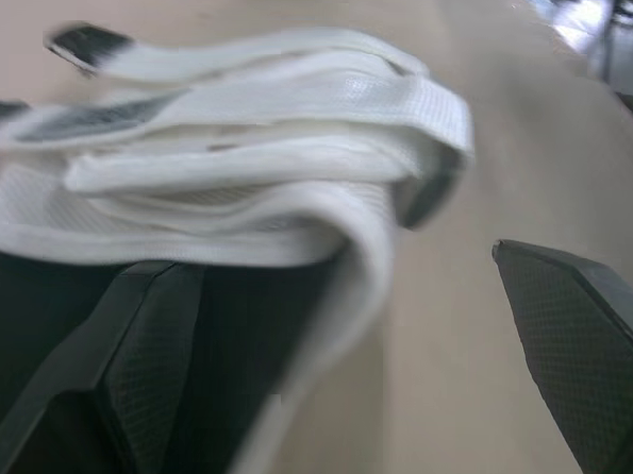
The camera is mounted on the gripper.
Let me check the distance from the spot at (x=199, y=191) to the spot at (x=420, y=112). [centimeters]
roughly 5 cm
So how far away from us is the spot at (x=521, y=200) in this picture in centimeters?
roughly 18 cm
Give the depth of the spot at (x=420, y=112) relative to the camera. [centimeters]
roughly 9 cm
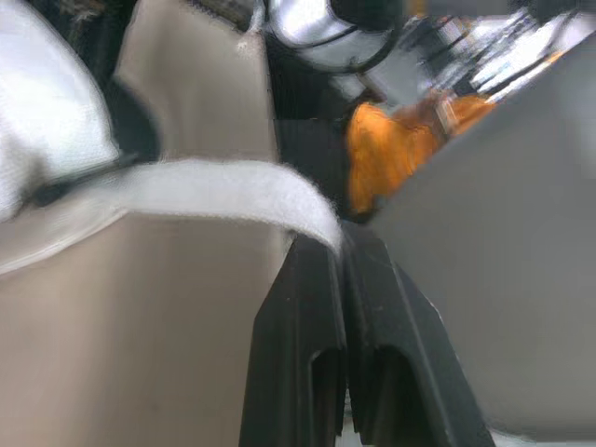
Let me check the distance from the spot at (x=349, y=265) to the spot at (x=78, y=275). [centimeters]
roughly 12 cm
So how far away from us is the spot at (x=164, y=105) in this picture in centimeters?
roughly 22 cm
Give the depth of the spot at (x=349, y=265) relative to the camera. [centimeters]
roughly 7 cm
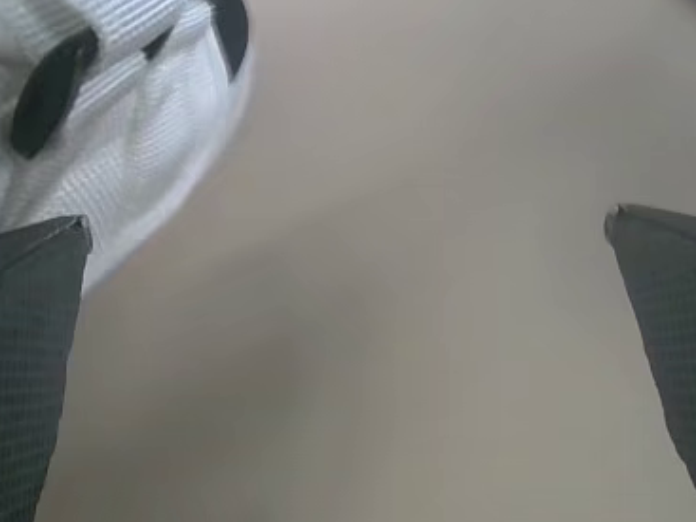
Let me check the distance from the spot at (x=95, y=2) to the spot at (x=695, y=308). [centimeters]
roughly 8 cm
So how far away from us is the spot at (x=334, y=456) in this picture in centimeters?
roughly 14 cm
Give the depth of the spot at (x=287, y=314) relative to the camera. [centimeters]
roughly 16 cm
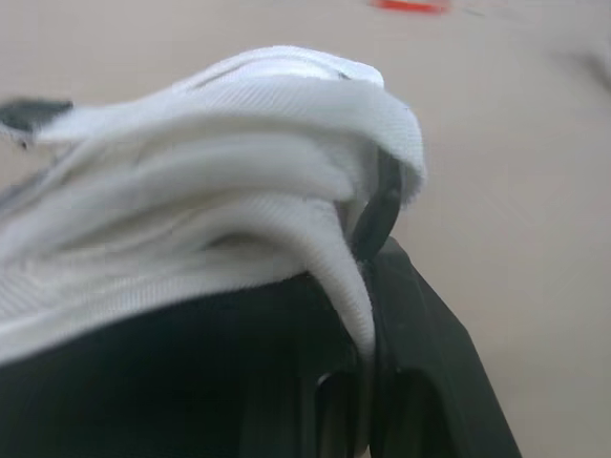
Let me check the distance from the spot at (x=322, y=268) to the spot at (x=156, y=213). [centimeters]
roughly 3 cm
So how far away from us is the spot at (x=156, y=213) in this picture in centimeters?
roughly 7 cm
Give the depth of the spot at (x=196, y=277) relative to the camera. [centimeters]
roughly 6 cm
